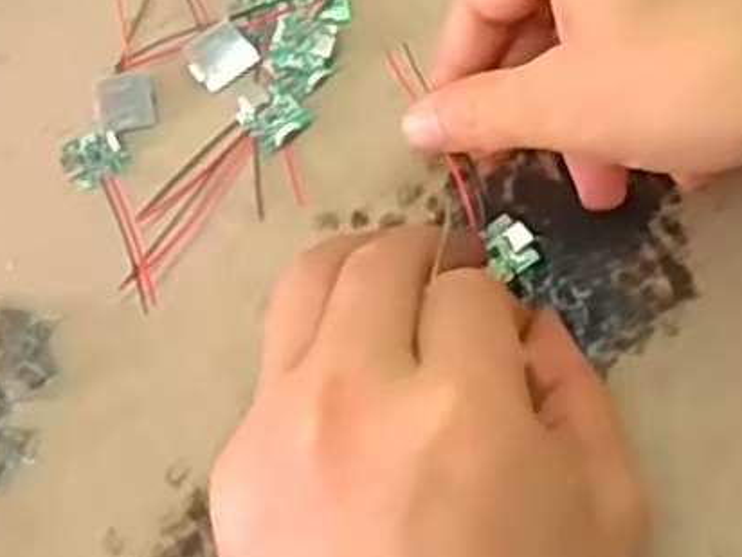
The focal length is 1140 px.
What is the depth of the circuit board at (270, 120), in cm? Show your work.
Edges: (243, 97), (284, 146)
Real span ≈ 2.0 cm
Span in pixels = sqrt((284 - 243)^2 + (146 - 97)^2) = 64 px
Distance = focal length * real span / span in pixels = 1140 * 2.0 / 64 = 35.6 cm
